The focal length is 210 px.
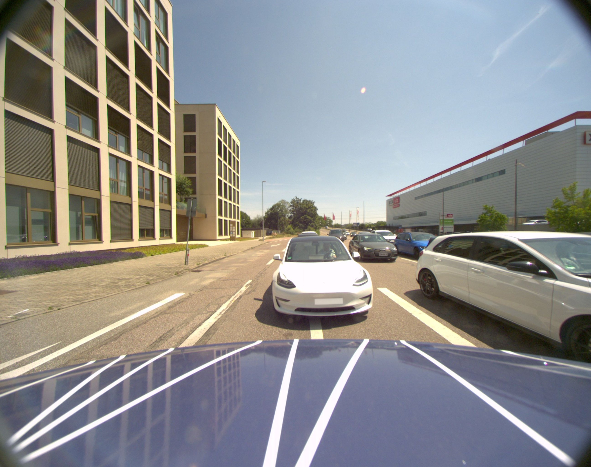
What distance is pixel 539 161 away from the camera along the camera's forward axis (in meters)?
58.2

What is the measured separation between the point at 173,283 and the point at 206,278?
1132 millimetres

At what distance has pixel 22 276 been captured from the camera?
746 centimetres

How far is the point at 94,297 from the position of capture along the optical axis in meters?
6.01

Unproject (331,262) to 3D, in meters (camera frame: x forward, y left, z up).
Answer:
(5.60, -0.93, -0.73)

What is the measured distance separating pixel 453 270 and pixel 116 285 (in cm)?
988

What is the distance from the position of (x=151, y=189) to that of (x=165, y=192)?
10.8 feet

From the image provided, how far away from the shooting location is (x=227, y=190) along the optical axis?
1594 inches

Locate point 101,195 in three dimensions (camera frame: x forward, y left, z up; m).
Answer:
(14.63, 13.78, 2.80)

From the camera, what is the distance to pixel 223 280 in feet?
25.7

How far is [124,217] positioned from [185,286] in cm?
1418

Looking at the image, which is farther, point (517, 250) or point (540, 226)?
point (540, 226)

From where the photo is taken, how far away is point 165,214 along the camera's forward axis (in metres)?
21.9

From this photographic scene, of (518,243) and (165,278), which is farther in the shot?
(165,278)

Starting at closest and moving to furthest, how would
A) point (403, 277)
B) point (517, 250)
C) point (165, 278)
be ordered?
point (517, 250) → point (403, 277) → point (165, 278)

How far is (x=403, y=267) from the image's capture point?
29.9ft

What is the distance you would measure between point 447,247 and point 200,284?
23.8ft

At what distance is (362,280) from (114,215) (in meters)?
19.4

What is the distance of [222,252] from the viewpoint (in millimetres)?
17856

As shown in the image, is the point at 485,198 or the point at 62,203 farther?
the point at 485,198

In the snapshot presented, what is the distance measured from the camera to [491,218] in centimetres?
3627

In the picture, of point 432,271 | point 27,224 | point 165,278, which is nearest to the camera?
point 432,271

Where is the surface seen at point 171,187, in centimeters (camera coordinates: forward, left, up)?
(2263, 1365, 527)
